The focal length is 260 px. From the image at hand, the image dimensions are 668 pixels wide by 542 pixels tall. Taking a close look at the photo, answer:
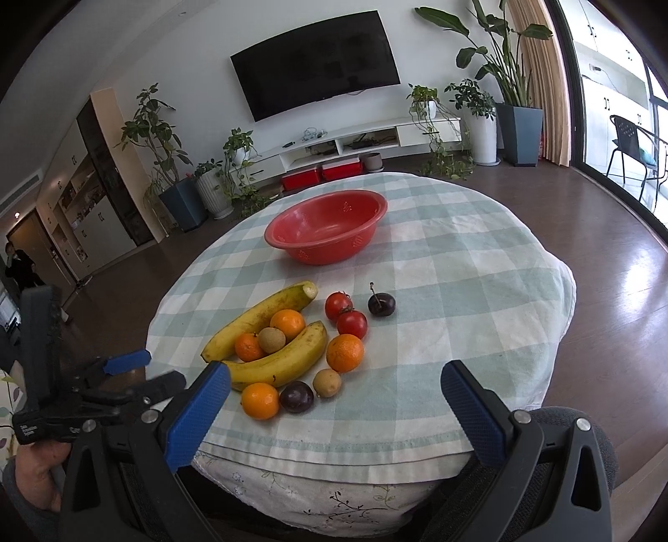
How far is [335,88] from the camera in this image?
1662 millimetres

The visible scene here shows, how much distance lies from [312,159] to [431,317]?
2151mm

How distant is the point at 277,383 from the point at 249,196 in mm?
2247

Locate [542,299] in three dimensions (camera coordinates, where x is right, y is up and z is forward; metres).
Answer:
(0.229, -0.012, 0.213)

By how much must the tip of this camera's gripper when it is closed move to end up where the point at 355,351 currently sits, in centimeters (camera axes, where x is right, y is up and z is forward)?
(1.7, -1.8, 9.1)

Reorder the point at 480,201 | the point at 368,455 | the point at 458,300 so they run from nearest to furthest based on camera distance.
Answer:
the point at 368,455 → the point at 458,300 → the point at 480,201

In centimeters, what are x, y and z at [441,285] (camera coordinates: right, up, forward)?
(12.5, 0.4, 28.0)

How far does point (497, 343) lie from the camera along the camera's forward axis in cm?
20.4

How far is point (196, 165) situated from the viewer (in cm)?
214.5

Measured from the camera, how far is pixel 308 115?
6.177 ft

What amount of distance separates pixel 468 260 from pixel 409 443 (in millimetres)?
232

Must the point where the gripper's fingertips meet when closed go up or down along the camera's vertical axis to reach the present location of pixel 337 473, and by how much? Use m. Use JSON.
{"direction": "down", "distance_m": 0.105}

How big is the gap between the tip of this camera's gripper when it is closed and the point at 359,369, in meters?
0.112

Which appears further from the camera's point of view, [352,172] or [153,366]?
[352,172]

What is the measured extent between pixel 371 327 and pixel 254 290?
202 millimetres

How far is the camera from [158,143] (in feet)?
6.174

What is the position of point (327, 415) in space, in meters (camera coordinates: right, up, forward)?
(-0.006, -0.110, 0.203)

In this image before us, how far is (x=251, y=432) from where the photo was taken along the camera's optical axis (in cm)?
20.3

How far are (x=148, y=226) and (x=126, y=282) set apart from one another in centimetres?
74.9

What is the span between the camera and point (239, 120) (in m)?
1.881

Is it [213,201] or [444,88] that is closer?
[444,88]

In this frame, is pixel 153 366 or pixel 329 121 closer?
pixel 153 366

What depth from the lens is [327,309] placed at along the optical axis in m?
0.278

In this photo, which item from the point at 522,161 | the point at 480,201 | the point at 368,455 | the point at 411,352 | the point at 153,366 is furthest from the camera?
the point at 522,161

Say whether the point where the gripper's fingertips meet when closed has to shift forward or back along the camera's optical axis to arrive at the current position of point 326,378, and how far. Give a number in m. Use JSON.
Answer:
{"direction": "forward", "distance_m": 0.083}

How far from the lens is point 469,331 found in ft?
0.738

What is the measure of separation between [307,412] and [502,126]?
2.425 meters
